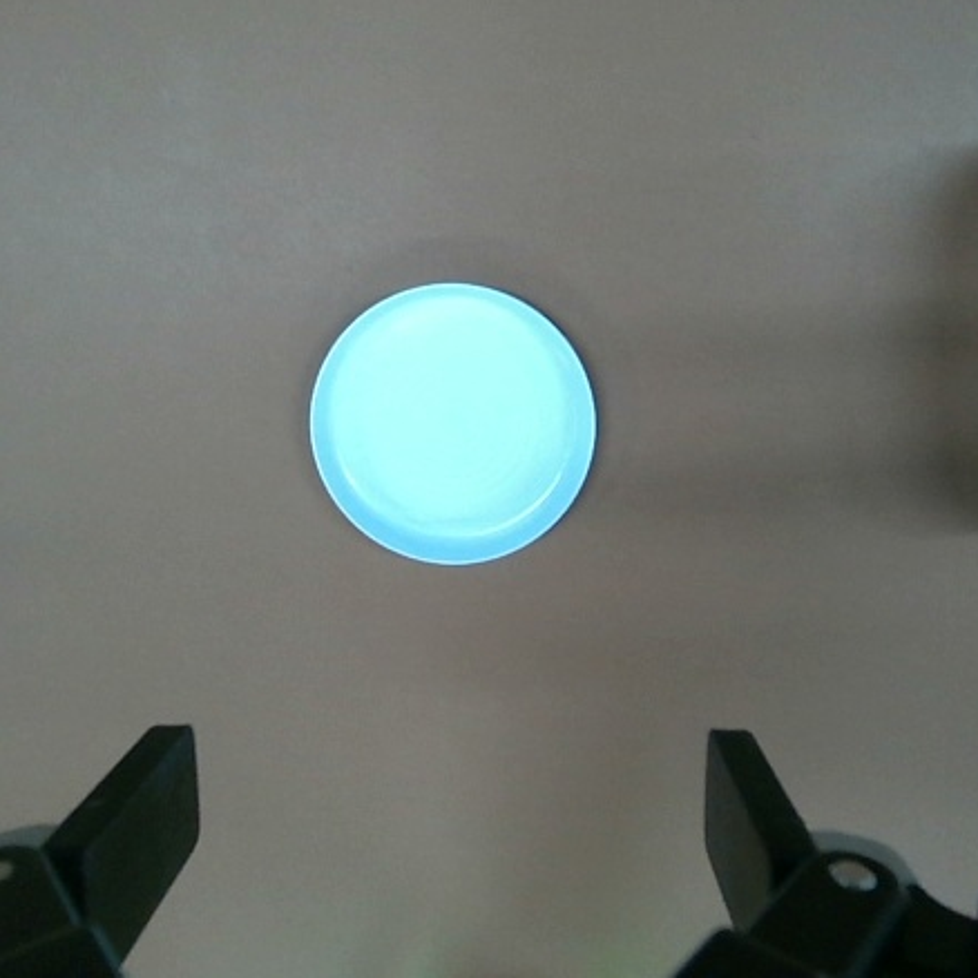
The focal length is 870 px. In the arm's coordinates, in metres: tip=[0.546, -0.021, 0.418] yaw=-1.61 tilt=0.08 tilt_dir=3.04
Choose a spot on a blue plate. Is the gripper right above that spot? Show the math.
Blue plate: pixel (456, 420)
Where the gripper would land: (493, 436)
Error right in the picture ~ -0.023 m
Error up in the picture ~ 0.011 m
Picture right, in the arm's axes = (cos(yaw), sin(yaw)) = (cos(-1.61), sin(-1.61)) = (-0.039, -0.999)
Picture up, in the arm's axes = (-sin(yaw), cos(yaw)) = (0.999, -0.039)
Move = error right * picture right + error up * picture up = -0.023 * (-0.039, -0.999) + 0.011 * (0.999, -0.039) = (0.012, 0.023) m
Target = tip + move = (0.546, -0.021) + (0.012, 0.023) = (0.558, 0.002) m
Distance to move = sqrt(0.012**2 + 0.023**2) = 0.026 m
Lined up (within 0.02 m)? 0.026 >= 0.02, so no
